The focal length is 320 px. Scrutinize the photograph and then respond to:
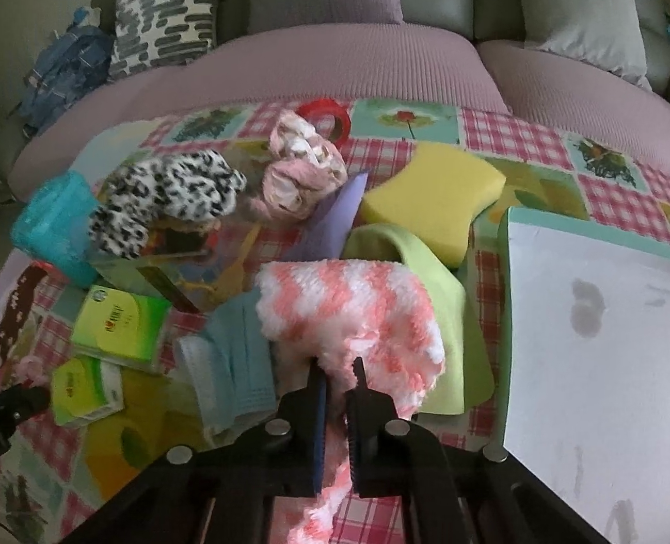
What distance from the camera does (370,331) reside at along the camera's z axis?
0.109m

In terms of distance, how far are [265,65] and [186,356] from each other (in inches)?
21.26

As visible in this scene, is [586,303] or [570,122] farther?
[570,122]

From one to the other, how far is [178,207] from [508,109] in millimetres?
482

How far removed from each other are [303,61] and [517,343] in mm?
539

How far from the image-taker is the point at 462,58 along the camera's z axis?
46.2 centimetres

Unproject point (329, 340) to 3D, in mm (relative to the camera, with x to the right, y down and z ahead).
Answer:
(-2, 23, 106)

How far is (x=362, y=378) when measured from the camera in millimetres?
102

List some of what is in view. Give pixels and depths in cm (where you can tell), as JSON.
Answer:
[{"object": "green cloth", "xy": [451, 331], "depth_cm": 13.5}, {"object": "shallow teal-rimmed tray", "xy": [512, 331]}, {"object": "leopard scrunchie", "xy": [166, 202], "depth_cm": 13.3}, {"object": "blue cloth", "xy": [228, 367], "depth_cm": 15.4}, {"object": "pink scrunchie", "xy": [298, 171], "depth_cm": 21.1}, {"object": "red tape ring", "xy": [326, 117]}]

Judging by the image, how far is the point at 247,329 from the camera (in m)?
0.161

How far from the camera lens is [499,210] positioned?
0.223m

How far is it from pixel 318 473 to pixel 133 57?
111.8cm

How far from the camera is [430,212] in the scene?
19.0 centimetres

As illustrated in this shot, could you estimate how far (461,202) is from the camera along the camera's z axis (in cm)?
19.2

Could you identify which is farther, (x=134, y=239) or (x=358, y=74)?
(x=358, y=74)

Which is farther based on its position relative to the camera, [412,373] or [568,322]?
[568,322]

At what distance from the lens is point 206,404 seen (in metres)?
0.158

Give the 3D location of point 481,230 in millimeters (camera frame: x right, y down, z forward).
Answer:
(107, -31, 214)
